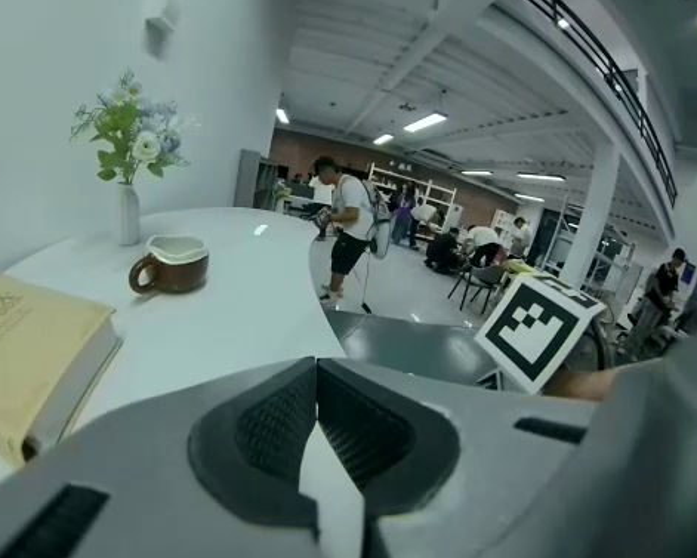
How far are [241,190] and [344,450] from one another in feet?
5.09

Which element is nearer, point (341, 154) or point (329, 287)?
point (329, 287)

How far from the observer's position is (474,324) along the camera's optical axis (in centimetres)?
271.8

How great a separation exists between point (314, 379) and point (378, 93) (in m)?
3.80

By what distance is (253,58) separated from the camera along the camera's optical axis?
868mm

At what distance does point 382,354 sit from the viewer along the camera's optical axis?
58.11 inches

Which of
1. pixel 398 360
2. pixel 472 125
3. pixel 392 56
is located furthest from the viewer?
pixel 472 125

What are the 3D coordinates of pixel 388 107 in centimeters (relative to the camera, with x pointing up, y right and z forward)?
(298.9, 81.0, 330.7)

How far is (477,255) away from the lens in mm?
3219

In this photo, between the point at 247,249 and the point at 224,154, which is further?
the point at 224,154

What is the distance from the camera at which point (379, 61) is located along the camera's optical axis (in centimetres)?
201.2

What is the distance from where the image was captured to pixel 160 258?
0.23m

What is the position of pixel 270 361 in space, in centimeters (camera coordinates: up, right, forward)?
(-9.6, -8.6, 23.8)

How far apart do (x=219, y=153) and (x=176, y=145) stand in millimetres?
893

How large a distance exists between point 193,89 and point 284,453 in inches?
39.28

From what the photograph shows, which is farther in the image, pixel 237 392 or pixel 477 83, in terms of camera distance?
pixel 477 83

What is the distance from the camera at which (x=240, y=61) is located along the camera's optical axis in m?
0.74

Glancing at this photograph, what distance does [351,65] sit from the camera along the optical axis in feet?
7.20

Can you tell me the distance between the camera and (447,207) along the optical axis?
15.834 feet

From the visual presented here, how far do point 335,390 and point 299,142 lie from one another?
5.18 m

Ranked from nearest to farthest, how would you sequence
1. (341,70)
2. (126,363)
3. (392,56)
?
(126,363), (392,56), (341,70)

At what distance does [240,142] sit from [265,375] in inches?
60.46

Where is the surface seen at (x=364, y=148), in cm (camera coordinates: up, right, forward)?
(281.8, 42.7, 441.8)
